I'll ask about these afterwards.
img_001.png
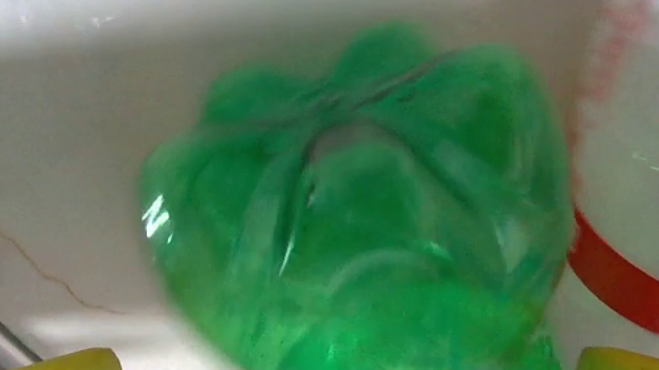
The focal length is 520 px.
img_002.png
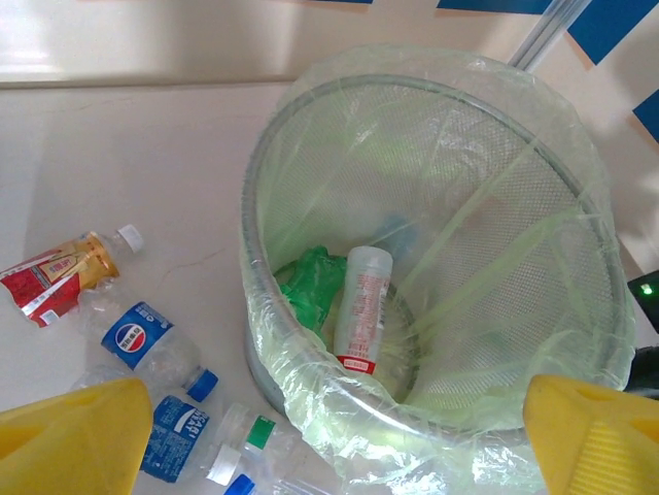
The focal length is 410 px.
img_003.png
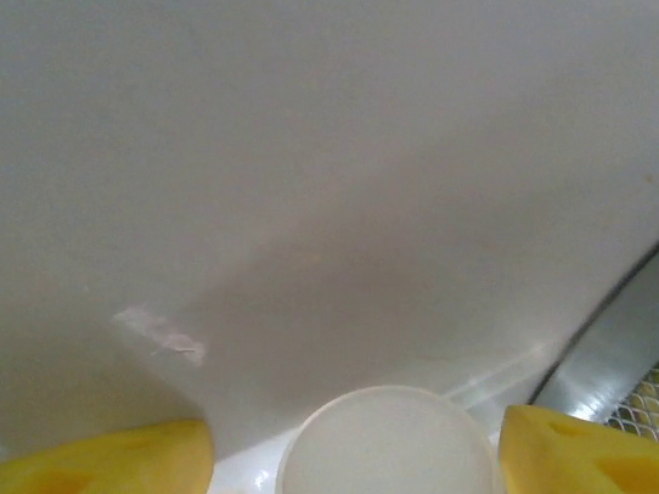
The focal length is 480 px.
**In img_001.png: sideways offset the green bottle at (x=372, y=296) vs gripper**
0.6 cm right

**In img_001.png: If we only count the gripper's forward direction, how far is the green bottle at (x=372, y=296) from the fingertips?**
approx. 0.6 cm

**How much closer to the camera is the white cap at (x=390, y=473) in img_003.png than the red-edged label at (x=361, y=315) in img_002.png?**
37.9 cm

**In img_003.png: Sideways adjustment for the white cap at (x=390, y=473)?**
0.7 cm right

